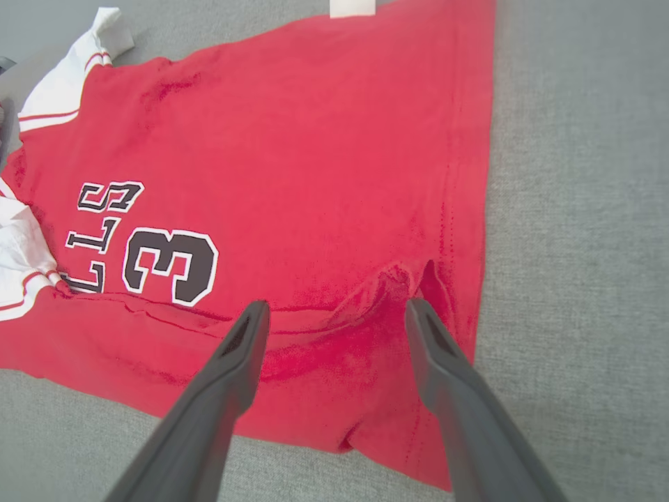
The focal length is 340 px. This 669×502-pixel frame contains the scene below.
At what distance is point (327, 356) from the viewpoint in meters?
0.154

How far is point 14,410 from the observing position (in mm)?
262

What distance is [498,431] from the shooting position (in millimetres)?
61

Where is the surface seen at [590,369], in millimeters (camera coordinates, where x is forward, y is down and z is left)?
(122, 44, -94)

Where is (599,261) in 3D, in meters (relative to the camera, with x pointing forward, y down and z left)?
(0.128, 0.004, -0.100)

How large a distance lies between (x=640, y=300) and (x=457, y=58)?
0.433 feet

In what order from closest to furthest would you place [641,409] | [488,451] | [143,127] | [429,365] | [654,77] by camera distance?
[488,451], [429,365], [641,409], [654,77], [143,127]

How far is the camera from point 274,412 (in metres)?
0.155

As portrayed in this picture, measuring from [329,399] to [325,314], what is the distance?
3.8 cm

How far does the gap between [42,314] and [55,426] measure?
0.279 feet

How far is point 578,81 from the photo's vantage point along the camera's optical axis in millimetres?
148

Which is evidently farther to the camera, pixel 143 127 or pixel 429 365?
pixel 143 127

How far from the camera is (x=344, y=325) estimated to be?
147 millimetres

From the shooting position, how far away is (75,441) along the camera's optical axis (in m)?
0.225

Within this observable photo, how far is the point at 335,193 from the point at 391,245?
0.041 m

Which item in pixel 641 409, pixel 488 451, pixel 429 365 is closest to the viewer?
pixel 488 451

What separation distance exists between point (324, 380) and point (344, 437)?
0.025 metres

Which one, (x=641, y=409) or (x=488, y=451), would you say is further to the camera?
(x=641, y=409)

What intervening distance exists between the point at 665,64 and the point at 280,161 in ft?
0.573

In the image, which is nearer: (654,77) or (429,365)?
(429,365)

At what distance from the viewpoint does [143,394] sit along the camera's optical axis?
0.184m

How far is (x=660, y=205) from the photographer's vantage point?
125mm

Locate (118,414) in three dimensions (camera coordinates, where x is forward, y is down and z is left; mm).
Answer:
(208, 104, 138)
